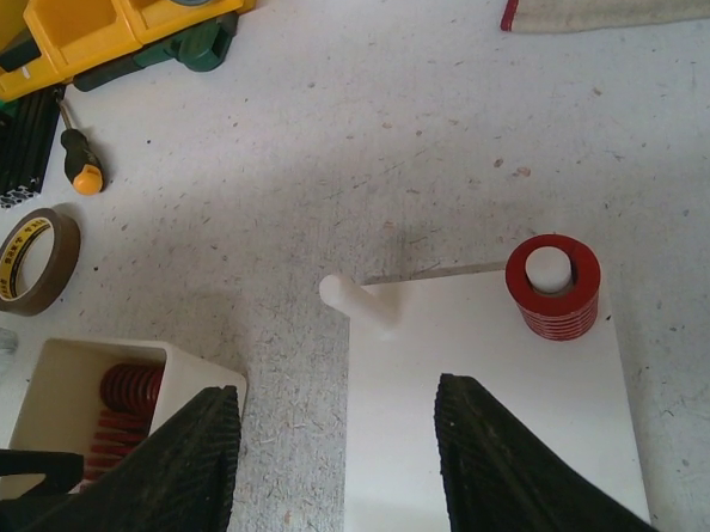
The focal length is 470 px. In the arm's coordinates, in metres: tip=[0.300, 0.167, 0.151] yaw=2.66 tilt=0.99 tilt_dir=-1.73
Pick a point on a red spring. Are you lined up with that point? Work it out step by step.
Red spring: at (129, 389)
Going straight down, the gripper lands at: (471, 438)
Gap right in the picture ≈ -0.187 m
Gap up in the picture ≈ 0.029 m
Picture right, in the arm's axes = (cos(yaw), sin(yaw)) = (cos(2.66), sin(2.66)) = (-0.886, 0.463)
Picture up, in the arm's axes = (-sin(yaw), cos(yaw)) = (-0.463, -0.886)
Move = gap right × picture right + gap up × picture up = -0.187 × (-0.886, 0.463) + 0.029 × (-0.463, -0.886) = (0.152, -0.112) m
New position = tip + move = (0.300, 0.167) + (0.152, -0.112) = (0.452, 0.055) m
Length of the move = √(0.152² + (-0.112)²) = 0.189 m
Lined up (within 0.02 m)? 0.189 ≥ 0.02, so no
